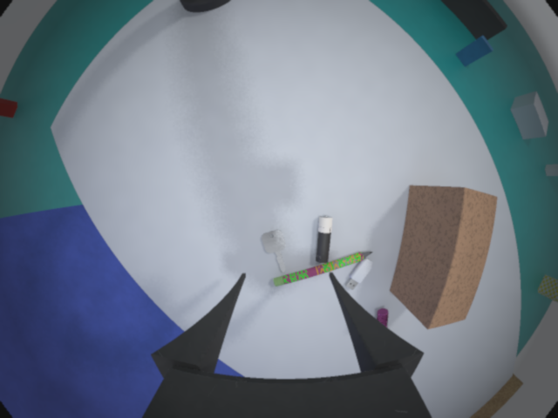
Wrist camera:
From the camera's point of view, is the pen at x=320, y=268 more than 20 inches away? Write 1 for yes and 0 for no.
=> 0
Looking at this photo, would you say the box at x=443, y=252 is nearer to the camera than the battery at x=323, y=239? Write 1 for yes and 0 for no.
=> 1
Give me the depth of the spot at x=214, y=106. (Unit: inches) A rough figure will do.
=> 8 inches
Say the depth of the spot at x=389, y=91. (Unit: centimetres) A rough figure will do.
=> 21 centimetres
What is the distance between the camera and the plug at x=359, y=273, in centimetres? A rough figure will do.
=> 23 centimetres
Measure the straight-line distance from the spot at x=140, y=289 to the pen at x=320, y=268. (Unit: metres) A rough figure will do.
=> 0.57 metres
